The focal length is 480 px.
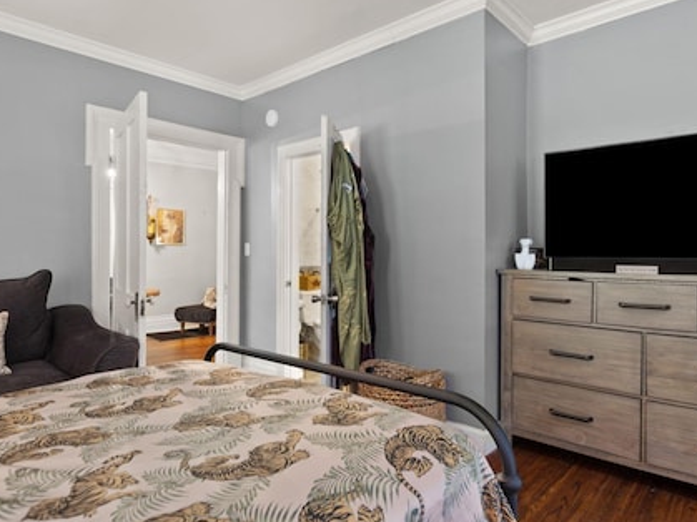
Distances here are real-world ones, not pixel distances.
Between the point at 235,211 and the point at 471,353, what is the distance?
7.90 feet

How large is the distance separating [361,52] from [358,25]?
0.78 feet

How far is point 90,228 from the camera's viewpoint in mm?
3366

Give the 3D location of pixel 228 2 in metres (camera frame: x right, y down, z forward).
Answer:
(-0.67, -1.47, 2.76)

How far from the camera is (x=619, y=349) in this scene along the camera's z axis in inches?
90.5

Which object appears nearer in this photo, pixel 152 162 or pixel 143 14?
pixel 143 14

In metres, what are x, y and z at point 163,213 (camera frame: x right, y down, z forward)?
(-2.53, -0.66, 6.80)

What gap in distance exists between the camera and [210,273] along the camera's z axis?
733cm

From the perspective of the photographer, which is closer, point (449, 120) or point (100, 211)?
point (449, 120)

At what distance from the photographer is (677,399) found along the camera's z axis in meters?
2.13

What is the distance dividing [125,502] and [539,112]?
9.78 ft

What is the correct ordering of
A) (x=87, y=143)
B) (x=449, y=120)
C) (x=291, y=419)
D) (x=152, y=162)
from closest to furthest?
(x=291, y=419)
(x=449, y=120)
(x=87, y=143)
(x=152, y=162)

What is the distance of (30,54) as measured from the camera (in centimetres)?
310

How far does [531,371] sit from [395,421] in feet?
5.43

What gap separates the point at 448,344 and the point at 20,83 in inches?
120

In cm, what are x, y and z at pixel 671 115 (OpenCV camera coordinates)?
(173, -78, 248)

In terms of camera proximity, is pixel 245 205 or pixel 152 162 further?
pixel 152 162

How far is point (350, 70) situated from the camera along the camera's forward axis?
332cm

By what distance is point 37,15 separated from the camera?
2.97m

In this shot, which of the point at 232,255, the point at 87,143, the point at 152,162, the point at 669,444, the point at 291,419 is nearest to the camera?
the point at 291,419

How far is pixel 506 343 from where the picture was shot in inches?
106

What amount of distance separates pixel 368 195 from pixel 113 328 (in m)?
1.87

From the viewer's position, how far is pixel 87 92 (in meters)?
3.34
